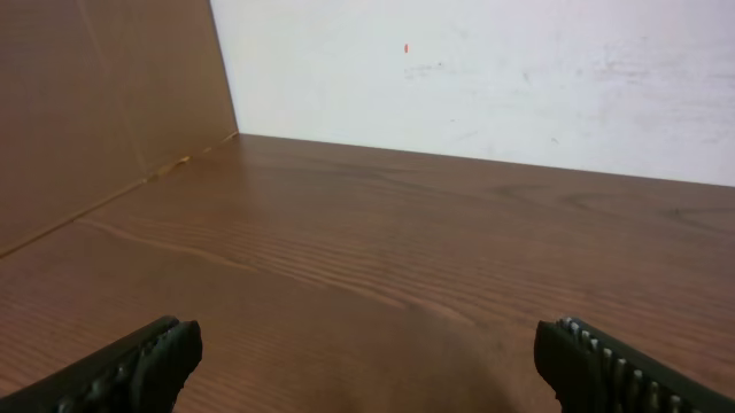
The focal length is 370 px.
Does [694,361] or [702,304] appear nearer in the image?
[694,361]

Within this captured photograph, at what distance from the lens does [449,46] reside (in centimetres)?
54.8

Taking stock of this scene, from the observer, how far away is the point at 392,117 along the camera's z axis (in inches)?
24.99

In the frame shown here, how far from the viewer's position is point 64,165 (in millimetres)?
480

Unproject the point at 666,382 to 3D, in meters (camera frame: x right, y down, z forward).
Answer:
(0.052, 0.031, 0.064)

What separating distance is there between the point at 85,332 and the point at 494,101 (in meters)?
0.568

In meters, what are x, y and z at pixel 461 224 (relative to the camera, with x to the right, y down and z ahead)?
(0.110, 0.021, 0.452)

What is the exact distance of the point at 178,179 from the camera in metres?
0.591

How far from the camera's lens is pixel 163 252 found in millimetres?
423

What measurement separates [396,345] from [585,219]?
0.299 meters

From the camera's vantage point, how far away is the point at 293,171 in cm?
60.0

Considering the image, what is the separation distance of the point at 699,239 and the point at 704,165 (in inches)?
6.35

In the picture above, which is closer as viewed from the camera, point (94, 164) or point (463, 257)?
point (463, 257)

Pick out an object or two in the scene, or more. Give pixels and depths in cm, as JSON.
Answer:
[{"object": "brown side panel", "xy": [92, 103], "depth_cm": 49.9}]

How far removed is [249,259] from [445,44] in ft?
1.342

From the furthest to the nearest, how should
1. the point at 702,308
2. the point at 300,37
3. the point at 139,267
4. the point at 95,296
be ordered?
the point at 300,37, the point at 139,267, the point at 95,296, the point at 702,308

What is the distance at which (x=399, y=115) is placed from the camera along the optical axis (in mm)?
628

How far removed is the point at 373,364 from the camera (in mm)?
290
